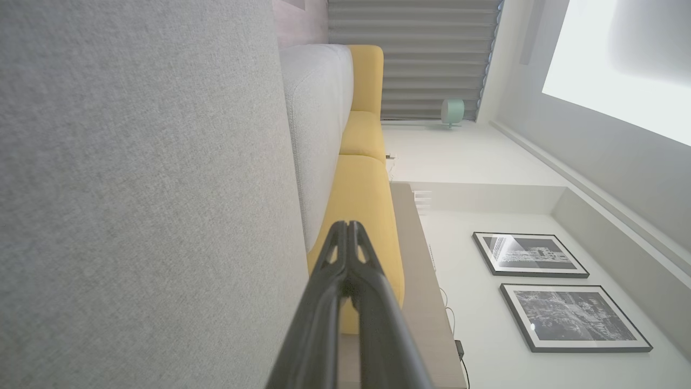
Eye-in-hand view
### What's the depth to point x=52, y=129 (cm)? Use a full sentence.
The photo places point x=52, y=129 at a depth of 11 cm.

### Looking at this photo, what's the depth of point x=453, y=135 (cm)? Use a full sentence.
From the viewpoint of this photo, point x=453, y=135 is 329 cm away.

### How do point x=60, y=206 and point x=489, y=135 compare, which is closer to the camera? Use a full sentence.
Comparing point x=60, y=206 and point x=489, y=135, the smaller distance from the camera belongs to point x=60, y=206.

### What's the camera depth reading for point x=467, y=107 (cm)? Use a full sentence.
The camera depth at point x=467, y=107 is 382 cm.

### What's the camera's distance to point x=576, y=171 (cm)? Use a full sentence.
Point x=576, y=171 lies at roughly 233 cm from the camera.

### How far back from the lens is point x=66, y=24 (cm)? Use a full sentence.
The estimated depth of point x=66, y=24 from the camera is 11 cm.

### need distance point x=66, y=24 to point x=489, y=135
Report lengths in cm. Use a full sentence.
Going straight from point x=66, y=24 to point x=489, y=135 covers 384 cm.

